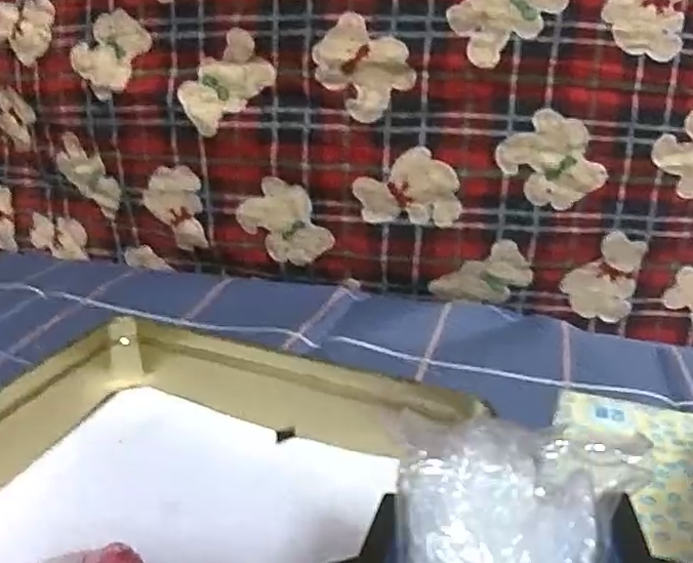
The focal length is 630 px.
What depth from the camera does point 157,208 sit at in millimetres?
501

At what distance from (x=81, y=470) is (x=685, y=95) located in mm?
418

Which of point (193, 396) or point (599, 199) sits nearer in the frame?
point (193, 396)

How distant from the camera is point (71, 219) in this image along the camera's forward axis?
21.57 inches

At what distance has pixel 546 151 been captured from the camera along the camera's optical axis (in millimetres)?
404

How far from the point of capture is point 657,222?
0.40 meters

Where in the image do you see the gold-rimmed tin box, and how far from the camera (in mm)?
(9, 412), 238 mm

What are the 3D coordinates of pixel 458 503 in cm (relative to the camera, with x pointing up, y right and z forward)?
(-3.8, 1.8, 10.1)

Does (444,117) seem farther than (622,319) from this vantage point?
No

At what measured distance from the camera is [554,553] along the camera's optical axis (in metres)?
0.10

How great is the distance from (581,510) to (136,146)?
0.46 metres

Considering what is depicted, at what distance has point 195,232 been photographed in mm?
500

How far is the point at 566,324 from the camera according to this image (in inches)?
17.11

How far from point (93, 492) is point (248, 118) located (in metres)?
0.29

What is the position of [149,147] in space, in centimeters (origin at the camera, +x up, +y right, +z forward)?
(10.6, -15.9, 47.3)

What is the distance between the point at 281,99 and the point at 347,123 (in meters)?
0.05

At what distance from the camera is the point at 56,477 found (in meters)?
0.25

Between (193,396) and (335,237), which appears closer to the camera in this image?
(193,396)
